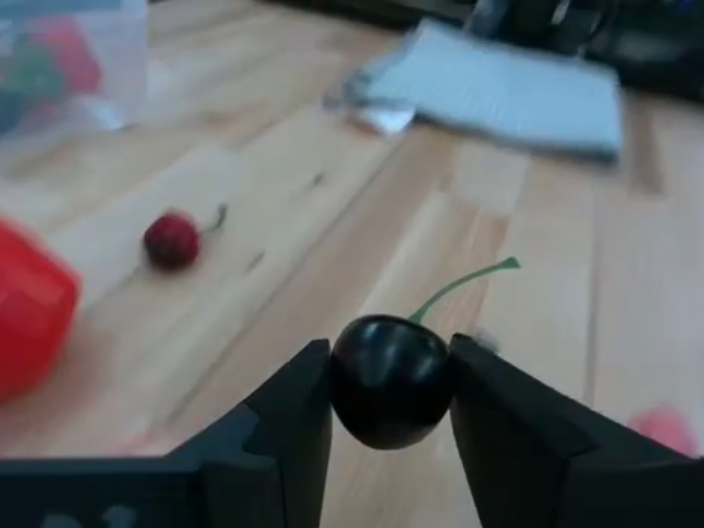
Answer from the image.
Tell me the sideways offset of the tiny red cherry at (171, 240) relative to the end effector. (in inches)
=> My estimate is 3.1in to the left.
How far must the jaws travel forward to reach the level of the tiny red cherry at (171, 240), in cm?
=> Approximately 9.0cm.
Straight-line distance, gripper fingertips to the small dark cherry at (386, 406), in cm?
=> Approximately 1.9cm.
